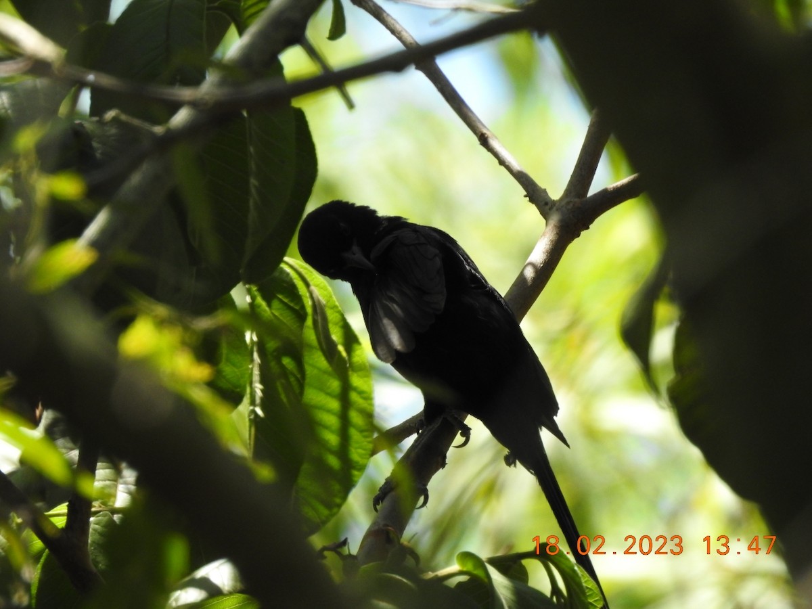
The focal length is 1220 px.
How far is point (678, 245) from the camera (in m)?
0.403
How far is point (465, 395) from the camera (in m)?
0.746
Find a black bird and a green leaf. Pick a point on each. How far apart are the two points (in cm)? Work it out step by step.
Black bird: at (442, 330), depth ≈ 75.9 cm
Green leaf: at (314, 390), depth ≈ 57.6 cm
Gap in the image plane ≈ 7.0 cm
Depth gap = 75.9 - 57.6 = 18.3 cm
Straight-line distance = √(gap in the image plane² + depth gap²) = √(7.0² + 18.3²) = 19.6 cm
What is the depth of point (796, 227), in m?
0.402
